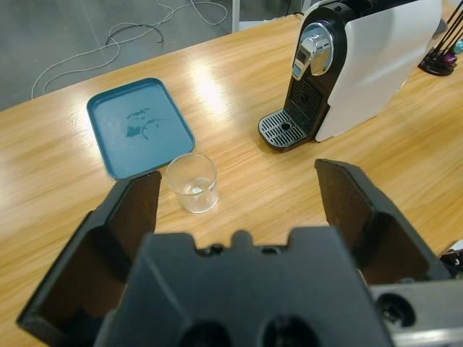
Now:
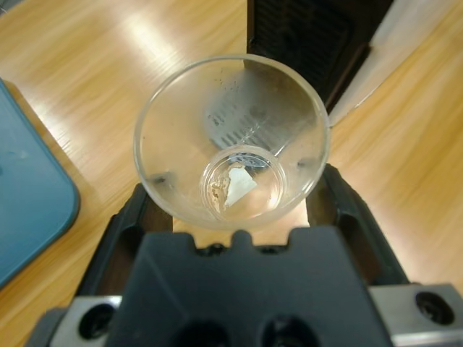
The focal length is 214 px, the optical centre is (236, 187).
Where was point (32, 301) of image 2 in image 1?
[161, 181]
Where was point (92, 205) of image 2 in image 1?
[198, 150]
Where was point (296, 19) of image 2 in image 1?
[305, 92]
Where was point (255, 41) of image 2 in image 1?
[290, 97]
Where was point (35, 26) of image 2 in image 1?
[183, 66]
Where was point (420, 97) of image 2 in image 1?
[370, 140]
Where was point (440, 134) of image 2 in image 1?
[376, 158]
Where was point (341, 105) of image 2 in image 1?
[322, 129]
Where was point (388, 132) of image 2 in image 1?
[348, 151]
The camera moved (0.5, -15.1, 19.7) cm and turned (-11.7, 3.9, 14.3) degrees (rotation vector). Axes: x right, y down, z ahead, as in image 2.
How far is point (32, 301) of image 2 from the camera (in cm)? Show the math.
Match in image 1: (161, 181)
Lens distortion: too large to triangulate
Depth by eye ≈ 18.0 cm
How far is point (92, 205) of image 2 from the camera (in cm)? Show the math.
Match in image 1: (198, 150)
Lens distortion: small
Corrected for the turn = (198, 150) rotated by (11.7, -3.9, -14.3) degrees = (166, 116)
Disparity in y = 116 − 205 = -89 px
Pixels from centre = 116 − 187 = -71 px
Depth = (focal length × move down − pixels from centre × move ahead) / disparity = (214 × (-15.1) − (-71) × 19.7) / (-89) = (-3231.4 − (-1398.7)) / (-89) = -1832.7 / (-89) = 20.6 cm
